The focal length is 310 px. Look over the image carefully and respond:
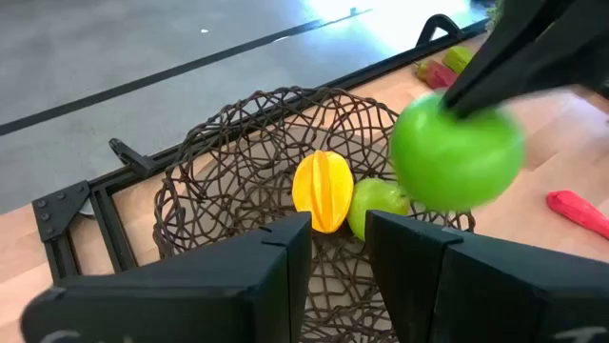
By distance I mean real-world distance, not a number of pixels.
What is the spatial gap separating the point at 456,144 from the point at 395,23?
2496mm

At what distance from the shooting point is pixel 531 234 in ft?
1.424

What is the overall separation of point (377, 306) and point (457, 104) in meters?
0.257

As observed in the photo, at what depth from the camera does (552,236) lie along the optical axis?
43.6 centimetres

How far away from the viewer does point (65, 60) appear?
1724mm

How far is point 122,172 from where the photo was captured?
408 mm

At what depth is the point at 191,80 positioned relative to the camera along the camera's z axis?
1.764m

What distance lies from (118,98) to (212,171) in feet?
5.099

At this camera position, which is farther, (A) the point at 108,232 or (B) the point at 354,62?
(B) the point at 354,62

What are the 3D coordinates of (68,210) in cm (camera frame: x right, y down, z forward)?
(-27.9, 4.3, 35.8)

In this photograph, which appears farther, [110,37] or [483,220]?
[110,37]

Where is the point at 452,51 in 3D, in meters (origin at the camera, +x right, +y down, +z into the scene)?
(0.282, -0.234, 0.589)

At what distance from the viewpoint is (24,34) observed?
1788mm

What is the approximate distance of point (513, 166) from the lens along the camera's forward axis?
0.592ft

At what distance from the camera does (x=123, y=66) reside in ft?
5.773

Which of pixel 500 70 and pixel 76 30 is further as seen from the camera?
pixel 76 30

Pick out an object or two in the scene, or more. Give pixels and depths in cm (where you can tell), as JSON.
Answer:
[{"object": "yellow-orange mango", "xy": [324, 191], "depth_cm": 36.4}, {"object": "green apple", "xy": [378, 206]}]

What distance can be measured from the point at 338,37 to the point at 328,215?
2.065 m
